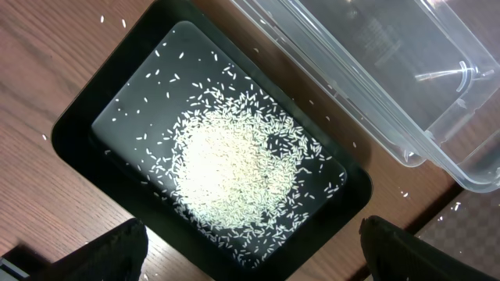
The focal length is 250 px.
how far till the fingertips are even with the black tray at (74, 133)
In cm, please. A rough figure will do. Around 16 cm.
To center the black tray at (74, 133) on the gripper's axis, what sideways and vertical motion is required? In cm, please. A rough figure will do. Left: 18 cm and down: 3 cm.
